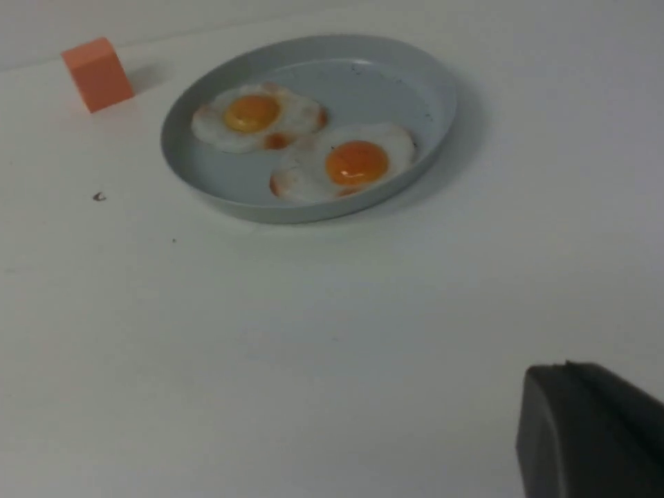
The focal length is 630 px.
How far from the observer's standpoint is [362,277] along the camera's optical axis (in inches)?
12.50

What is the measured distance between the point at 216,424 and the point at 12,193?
24.3 cm

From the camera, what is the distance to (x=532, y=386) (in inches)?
3.99

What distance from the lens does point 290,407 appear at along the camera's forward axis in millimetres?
270

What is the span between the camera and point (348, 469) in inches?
9.70

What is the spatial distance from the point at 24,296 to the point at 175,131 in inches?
5.56

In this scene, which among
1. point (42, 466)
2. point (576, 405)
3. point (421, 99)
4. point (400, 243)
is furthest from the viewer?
point (421, 99)

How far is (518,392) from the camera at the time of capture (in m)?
0.260

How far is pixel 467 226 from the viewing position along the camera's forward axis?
1.090ft

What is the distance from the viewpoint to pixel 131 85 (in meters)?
0.493

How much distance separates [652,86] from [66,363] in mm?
374

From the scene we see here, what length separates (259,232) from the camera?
0.352 m

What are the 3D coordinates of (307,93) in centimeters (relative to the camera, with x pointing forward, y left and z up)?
(44.2, 1.7, 10.9)

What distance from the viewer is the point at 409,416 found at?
0.259 metres

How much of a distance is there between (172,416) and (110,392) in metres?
0.036

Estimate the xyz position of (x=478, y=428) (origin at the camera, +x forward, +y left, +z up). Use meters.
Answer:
(0.251, -0.058, -0.072)

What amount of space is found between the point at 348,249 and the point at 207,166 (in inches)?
4.66

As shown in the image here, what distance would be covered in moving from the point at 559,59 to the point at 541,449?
0.399m

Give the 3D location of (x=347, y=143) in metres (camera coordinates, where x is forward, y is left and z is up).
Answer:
(0.380, -0.009, 0.064)

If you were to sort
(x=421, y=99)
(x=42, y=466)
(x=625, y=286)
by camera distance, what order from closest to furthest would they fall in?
(x=42, y=466) < (x=625, y=286) < (x=421, y=99)

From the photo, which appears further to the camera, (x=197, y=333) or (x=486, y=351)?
(x=197, y=333)

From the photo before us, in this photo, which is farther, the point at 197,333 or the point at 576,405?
the point at 197,333

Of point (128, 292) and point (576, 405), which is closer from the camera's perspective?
point (576, 405)
